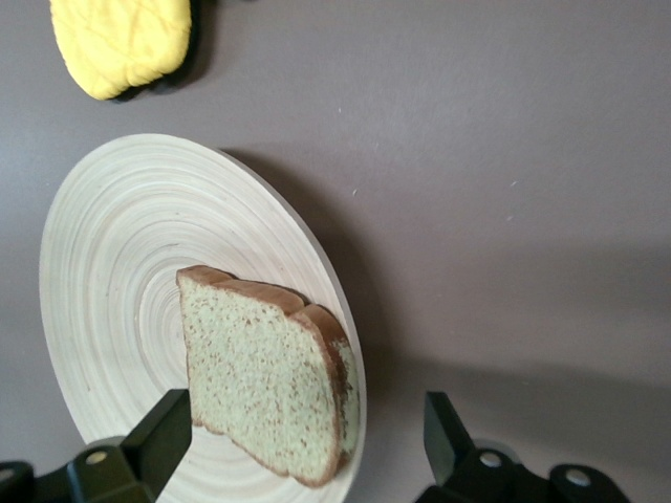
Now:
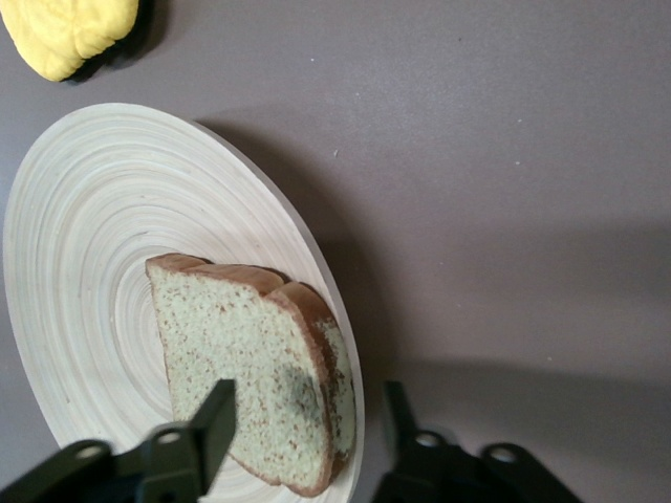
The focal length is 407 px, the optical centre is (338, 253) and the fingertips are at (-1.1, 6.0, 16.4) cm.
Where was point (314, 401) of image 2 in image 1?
[326, 407]
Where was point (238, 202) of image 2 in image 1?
[268, 230]
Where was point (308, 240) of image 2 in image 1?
[329, 270]
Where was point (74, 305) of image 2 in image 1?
[102, 303]
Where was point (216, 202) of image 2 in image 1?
[246, 227]
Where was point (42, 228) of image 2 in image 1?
[79, 232]
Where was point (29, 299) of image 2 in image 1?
[60, 294]
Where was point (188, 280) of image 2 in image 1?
[217, 293]
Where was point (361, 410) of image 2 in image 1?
[363, 416]
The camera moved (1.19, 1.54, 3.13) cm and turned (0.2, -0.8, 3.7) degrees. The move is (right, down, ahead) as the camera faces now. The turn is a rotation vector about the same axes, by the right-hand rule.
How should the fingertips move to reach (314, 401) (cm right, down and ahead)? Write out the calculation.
Same point in image 1: (326, 407)
Lens distortion: small
Corrected for the turn = (326, 407) rotated by (-0.2, 0.8, -3.7) degrees = (342, 409)
Shift in x = 342 - 314 = 28 px
Pixels from centre = 342 - 338 = 4 px
Depth = (focal length × move right - pixels from centre × move ahead) / shift = (407 × 1.19 - 4 × 3.13) / 28 = (484.33 - 12.52) / 28 = 471.81 / 28 = 16.9 cm
Right of the camera = (x - centre x) × depth / focal length = (314 - 338) × 16.9 / 407 = -1.0 cm
Down from the camera = (y - centre y) × depth / focal length = (401 - 253) × 16.9 / 407 = 6.1 cm
From the fingertips = (right, down, depth) - fingertips = (-1.0, 6.1, 16.9) - (-1.1, 6.0, 16.4) = (0.1, 0.1, 0.5) cm
Would the fingertips close on that exact spot? yes
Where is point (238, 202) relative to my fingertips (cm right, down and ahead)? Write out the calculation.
Same point in image 1: (268, 230)
Lens distortion: small
Corrected for the turn = (268, 230) rotated by (-0.2, 0.8, -3.7) degrees = (273, 236)
Shift in x = 273 - 238 = 35 px
Pixels from centre = 273 - 338 = -65 px
Depth = (focal length × move right - pixels from centre × move ahead) / shift = (407 × 1.19 - (-65) × 3.13) / 35 = (484.33 - (-203.45)) / 35 = 687.78 / 35 = 19.7 cm
Right of the camera = (x - centre x) × depth / focal length = (238 - 338) × 19.7 / 407 = -4.8 cm
Down from the camera = (y - centre y) × depth / focal length = (202 - 253) × 19.7 / 407 = -2.5 cm
From the fingertips = (right, down, depth) - fingertips = (-4.8, -2.5, 19.7) - (-1.1, 6.0, 16.4) = (-3.7, -8.5, 3.3) cm
Would the fingertips close on that exact spot? no
